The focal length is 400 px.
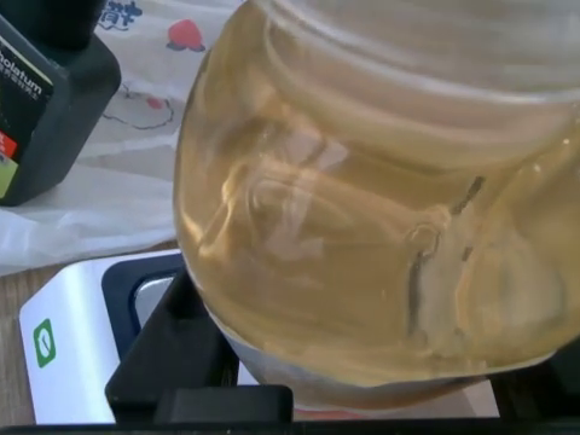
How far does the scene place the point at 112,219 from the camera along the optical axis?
0.697ft

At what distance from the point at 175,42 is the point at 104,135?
0.094 meters

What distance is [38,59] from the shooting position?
166 mm

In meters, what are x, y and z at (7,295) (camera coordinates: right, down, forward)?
(-0.133, 0.037, 0.197)

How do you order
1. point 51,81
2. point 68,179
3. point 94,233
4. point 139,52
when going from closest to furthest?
1. point 51,81
2. point 94,233
3. point 68,179
4. point 139,52

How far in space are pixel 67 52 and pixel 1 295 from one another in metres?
0.116

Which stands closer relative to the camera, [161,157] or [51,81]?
[51,81]

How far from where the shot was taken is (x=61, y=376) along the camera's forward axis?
0.165 m

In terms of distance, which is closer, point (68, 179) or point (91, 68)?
point (91, 68)

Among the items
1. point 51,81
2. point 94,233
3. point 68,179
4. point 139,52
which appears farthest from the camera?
point 139,52

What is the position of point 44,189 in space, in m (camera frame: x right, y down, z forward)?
(-0.133, -0.015, 0.224)

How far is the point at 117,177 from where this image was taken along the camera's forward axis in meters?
0.271

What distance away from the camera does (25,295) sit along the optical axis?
20.2cm

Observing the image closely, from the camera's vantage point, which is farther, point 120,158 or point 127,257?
point 120,158

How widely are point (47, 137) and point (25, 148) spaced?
0.044 feet

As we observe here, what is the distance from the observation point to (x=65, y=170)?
0.227 metres

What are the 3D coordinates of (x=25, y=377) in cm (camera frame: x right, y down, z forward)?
(-11.7, 7.2, 18.5)

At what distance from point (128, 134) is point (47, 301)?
0.160 m

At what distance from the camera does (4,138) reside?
0.190 metres

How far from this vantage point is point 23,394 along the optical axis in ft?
0.594

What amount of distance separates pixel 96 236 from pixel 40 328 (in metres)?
0.047

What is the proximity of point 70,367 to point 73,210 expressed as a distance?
77 mm

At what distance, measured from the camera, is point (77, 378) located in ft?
0.522
